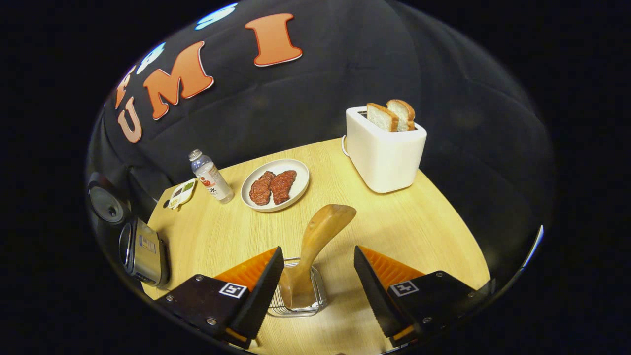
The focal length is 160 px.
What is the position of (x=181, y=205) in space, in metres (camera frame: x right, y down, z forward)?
(-0.537, 0.111, 0.454)

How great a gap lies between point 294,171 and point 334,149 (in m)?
0.174

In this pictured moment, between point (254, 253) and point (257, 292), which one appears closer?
point (257, 292)

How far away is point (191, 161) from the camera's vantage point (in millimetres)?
314

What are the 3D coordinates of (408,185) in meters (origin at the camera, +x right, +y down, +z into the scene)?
(0.215, 0.013, 0.324)

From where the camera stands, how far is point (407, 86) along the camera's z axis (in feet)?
1.520

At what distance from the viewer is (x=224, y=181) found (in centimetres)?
39.7

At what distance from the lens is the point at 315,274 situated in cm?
21.6

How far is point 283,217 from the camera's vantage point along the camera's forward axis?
0.343 m

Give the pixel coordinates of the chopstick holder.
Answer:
[298,308]

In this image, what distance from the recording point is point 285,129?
56.0cm

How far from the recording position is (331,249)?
0.262 meters

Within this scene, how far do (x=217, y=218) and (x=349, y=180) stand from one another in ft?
1.252

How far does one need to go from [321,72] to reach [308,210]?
499 mm

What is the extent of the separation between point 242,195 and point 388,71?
70.3 centimetres

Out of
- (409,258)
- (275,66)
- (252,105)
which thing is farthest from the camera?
(252,105)

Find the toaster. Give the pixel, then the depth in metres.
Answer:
[384,153], 0.255 metres

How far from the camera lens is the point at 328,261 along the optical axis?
24.4 centimetres

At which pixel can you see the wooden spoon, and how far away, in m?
[315,251], 0.113 m

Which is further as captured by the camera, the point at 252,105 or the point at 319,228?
the point at 252,105
